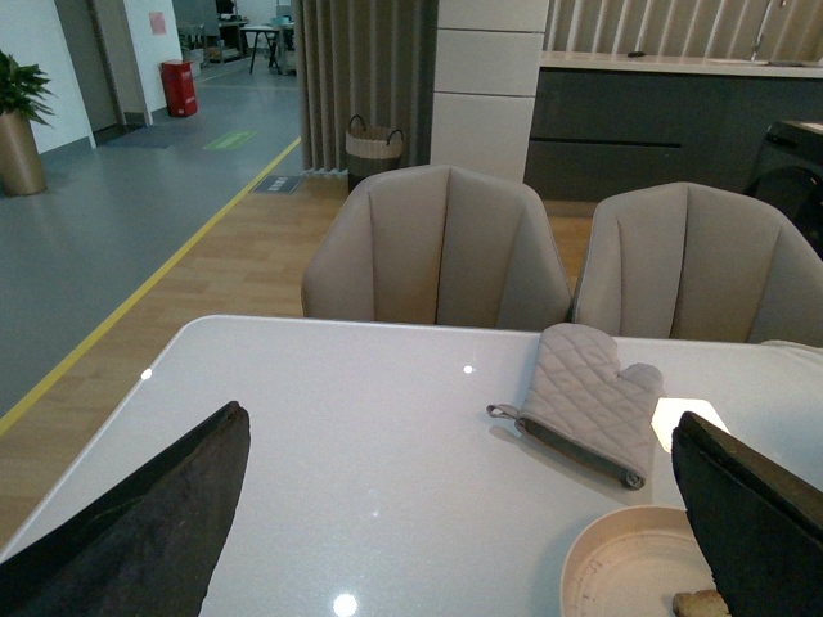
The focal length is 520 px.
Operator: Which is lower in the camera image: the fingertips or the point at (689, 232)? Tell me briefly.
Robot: The fingertips are lower in the camera image.
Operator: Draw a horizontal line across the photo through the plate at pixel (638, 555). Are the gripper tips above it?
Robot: Yes.
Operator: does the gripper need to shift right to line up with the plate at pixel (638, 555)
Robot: yes
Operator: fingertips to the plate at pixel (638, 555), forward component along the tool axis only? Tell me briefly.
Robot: I'd say 7.9 in.
